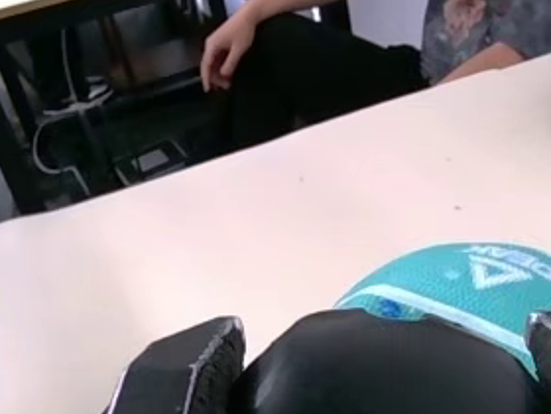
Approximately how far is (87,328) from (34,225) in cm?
19.8

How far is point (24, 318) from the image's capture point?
628 mm

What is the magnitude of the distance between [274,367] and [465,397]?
0.067 feet

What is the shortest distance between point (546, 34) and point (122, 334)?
0.734 m

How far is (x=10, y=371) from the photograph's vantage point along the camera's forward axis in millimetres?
571

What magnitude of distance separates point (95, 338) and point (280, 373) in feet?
1.754

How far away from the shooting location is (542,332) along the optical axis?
0.087m

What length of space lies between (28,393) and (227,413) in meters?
0.506

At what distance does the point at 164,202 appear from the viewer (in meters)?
0.761

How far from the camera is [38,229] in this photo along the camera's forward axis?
2.480 ft

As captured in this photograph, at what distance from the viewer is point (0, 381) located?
1.843 ft

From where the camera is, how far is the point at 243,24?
1.556 metres

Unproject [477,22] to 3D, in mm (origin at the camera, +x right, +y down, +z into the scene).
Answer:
(317, -287, 1222)

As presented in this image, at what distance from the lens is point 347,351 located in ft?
0.268

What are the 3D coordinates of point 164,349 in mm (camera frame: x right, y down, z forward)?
(-12, 15, 80)

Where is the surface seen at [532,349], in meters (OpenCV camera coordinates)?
(0.031, 0.017, 0.090)

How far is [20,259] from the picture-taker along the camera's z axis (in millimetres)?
710
